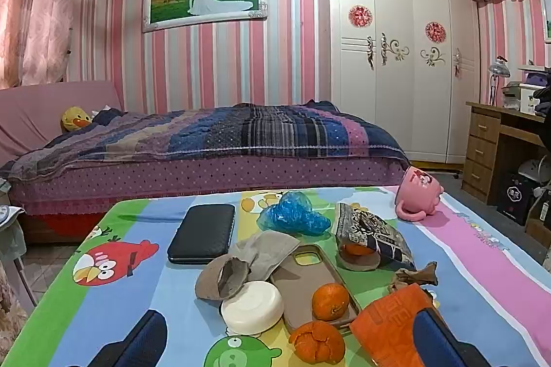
Pushing the white round soap to the black wallet moves it, in depth from the camera, farther
Toward the grey cloth at pixel column 264, row 249, the black wallet at pixel column 202, row 238 needs a camera-frame move of 9 centimetres right, 1 centimetre down and 5 centimetres back.
Considering only the image's vertical axis, the way the white round soap lies from the grey cloth at pixel column 264, row 249 is down.
